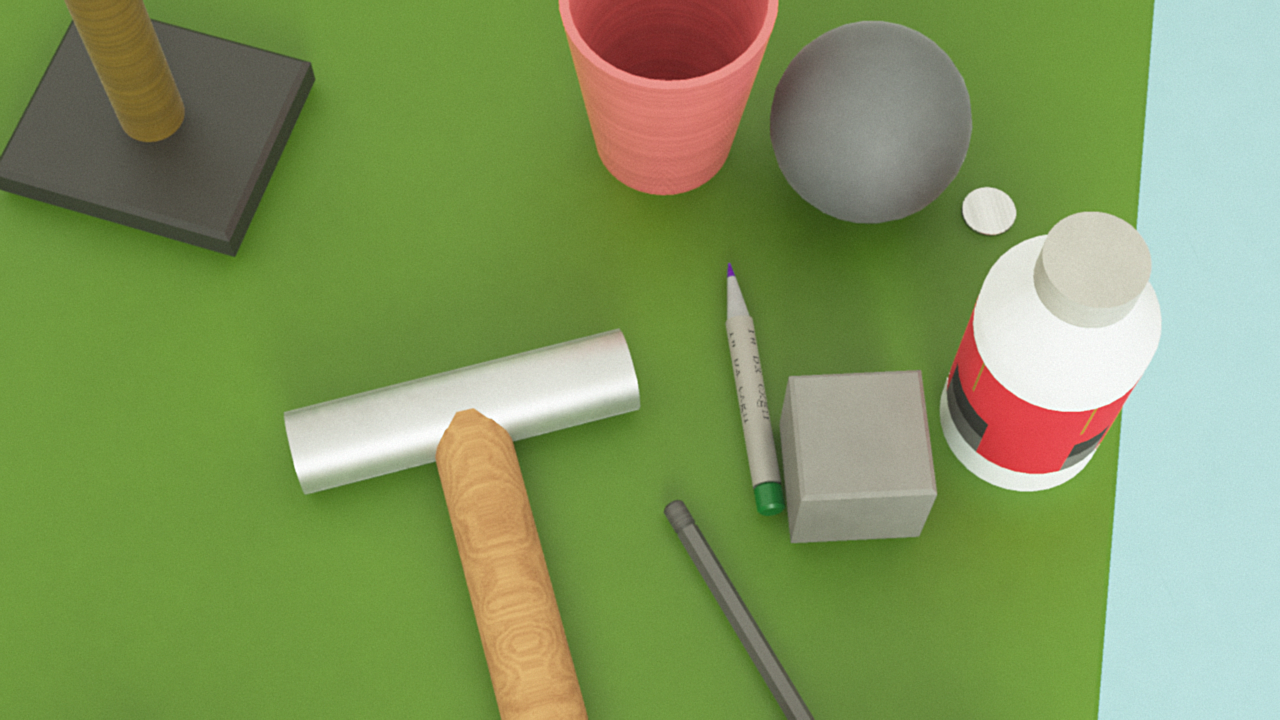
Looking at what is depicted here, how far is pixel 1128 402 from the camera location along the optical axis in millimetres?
1379

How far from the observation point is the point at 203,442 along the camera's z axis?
0.613 metres

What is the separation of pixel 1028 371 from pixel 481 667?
19.0 cm

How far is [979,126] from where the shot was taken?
66.6 centimetres

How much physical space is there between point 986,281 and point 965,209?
0.331 feet

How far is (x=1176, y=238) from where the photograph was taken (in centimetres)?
143.6

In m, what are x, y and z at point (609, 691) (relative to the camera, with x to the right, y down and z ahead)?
(-0.009, 0.102, 0.580)

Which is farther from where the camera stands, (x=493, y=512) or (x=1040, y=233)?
(x=1040, y=233)

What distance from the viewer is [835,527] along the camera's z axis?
588 mm

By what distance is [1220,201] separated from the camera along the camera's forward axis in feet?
4.757

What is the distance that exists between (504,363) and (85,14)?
0.167 metres

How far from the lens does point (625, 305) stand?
63.5 cm

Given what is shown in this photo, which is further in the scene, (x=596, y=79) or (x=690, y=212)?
(x=690, y=212)

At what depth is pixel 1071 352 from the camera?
1.741 ft

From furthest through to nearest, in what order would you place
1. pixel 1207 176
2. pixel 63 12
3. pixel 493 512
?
pixel 1207 176, pixel 63 12, pixel 493 512

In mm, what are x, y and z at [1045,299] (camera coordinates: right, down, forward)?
(113, -17, 524)

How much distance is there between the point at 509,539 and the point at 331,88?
19.2cm

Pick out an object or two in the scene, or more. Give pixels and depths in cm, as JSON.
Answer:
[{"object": "cup", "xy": [660, 115], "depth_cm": 59.2}, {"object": "ball", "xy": [870, 122], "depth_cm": 59.4}]
